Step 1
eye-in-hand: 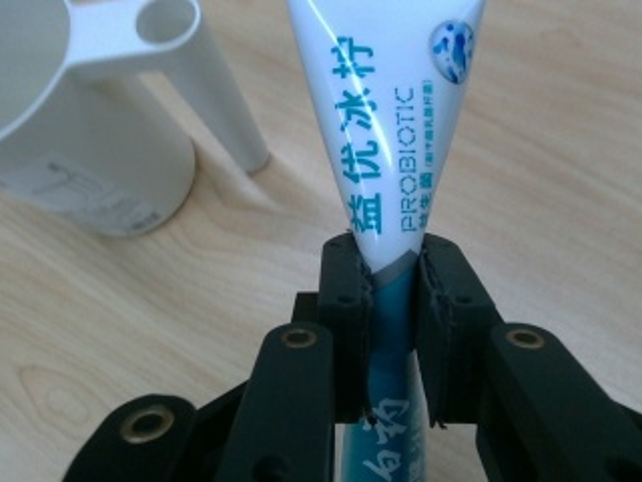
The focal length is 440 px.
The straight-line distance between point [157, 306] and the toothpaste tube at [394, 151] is 0.172 m.
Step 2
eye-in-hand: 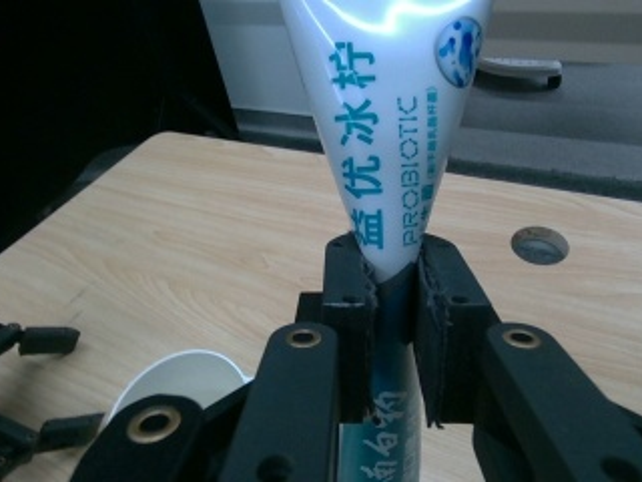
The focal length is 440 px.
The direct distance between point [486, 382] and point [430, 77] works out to 0.052 m.
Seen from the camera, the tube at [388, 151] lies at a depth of 0.077 m.
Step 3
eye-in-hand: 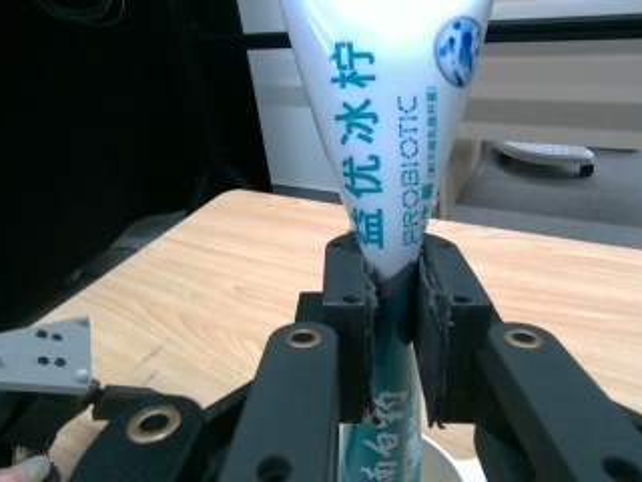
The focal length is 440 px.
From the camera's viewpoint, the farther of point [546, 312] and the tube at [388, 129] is point [546, 312].
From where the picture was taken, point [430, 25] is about 0.067 m away.
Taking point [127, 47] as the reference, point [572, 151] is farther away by 0.311 m.
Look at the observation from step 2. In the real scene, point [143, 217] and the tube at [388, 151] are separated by 0.495 m, point to point.
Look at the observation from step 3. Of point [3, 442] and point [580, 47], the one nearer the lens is point [3, 442].
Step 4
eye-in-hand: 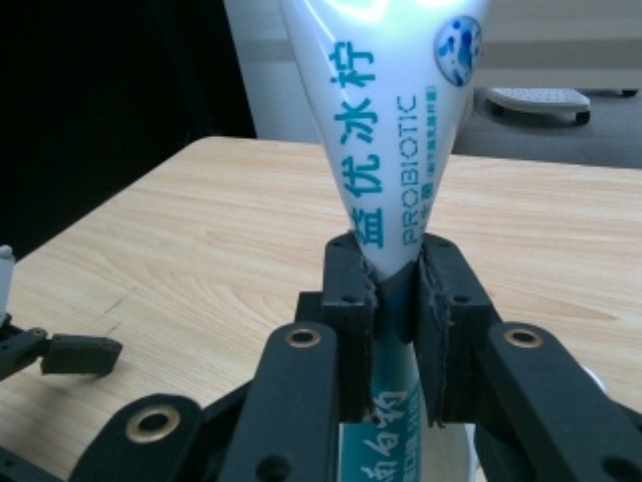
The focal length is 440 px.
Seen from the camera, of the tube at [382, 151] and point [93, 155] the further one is point [93, 155].
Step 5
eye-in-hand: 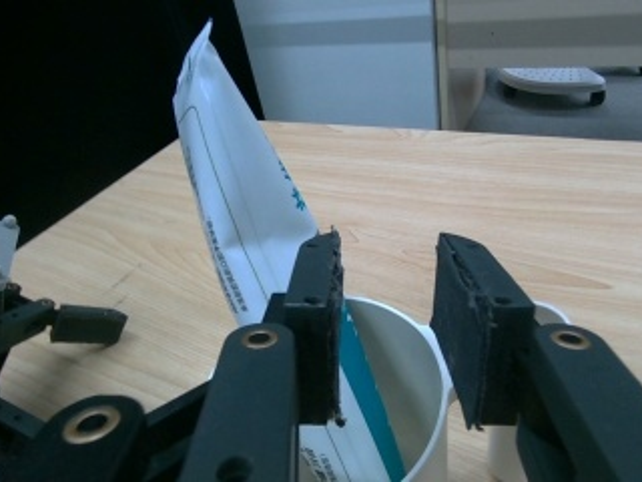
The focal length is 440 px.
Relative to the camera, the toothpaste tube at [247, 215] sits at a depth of 0.134 m.
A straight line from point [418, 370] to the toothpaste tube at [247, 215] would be 0.076 m long.
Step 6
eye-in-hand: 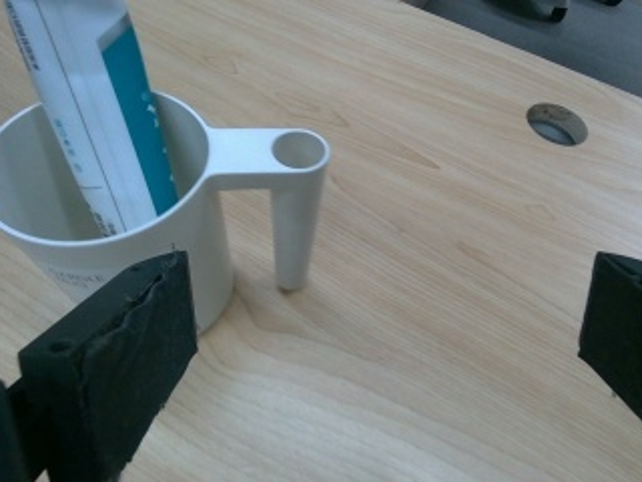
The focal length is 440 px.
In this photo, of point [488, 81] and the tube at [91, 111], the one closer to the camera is the tube at [91, 111].
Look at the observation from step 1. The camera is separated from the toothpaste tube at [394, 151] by 0.079 m.
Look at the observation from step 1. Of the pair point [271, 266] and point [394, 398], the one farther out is point [271, 266].
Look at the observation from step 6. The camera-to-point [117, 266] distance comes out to 0.142 m.
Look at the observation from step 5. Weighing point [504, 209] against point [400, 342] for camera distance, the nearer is point [400, 342].
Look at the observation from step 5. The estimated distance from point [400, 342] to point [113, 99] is 1.490 m.
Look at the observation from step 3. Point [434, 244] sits 0.097 m from the camera.
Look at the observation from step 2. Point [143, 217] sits 0.521 m from the camera.
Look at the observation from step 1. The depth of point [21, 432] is 0.210 m.
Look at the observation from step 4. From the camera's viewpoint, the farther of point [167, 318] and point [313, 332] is point [167, 318].
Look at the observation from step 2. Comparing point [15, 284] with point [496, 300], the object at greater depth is point [15, 284].
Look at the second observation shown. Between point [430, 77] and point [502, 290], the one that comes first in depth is point [430, 77].
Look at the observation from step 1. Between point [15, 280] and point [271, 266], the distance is 0.135 m.
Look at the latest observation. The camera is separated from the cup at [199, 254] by 0.168 m.
